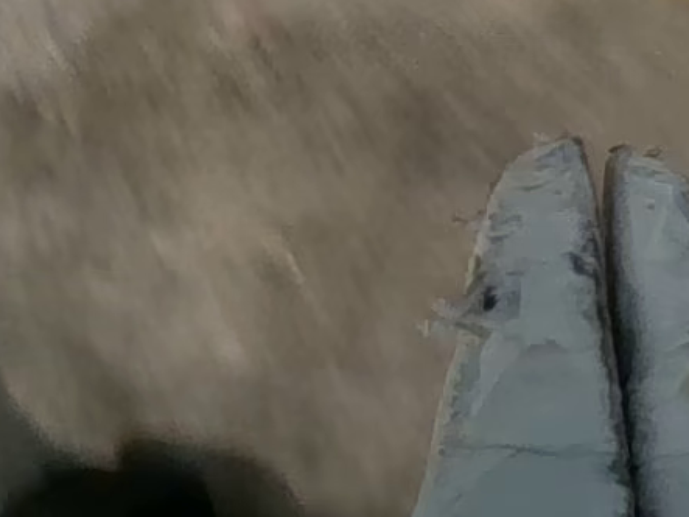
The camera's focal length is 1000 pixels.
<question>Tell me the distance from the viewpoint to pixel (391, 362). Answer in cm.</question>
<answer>41.4 cm</answer>
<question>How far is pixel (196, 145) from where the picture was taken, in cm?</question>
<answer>39.7 cm</answer>
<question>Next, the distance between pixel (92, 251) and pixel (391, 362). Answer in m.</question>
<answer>0.137 m</answer>
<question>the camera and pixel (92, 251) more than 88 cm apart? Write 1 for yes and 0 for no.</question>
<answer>0</answer>
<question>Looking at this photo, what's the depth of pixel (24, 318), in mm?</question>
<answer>489 mm</answer>
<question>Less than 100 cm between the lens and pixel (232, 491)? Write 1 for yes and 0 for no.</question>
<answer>1</answer>
